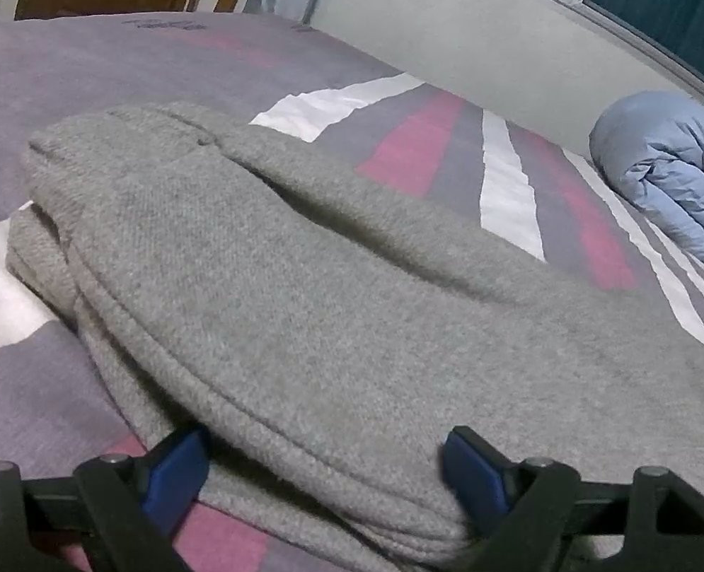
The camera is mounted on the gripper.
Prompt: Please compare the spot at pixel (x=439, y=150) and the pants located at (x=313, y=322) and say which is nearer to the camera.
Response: pants located at (x=313, y=322)

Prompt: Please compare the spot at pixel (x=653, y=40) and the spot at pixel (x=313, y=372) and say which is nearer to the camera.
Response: spot at pixel (x=313, y=372)

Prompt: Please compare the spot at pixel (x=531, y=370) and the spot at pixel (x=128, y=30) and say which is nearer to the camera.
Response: spot at pixel (x=531, y=370)

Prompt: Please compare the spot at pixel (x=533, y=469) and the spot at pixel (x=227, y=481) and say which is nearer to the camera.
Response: spot at pixel (x=533, y=469)

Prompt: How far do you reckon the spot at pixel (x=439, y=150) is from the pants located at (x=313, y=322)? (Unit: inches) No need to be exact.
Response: 17

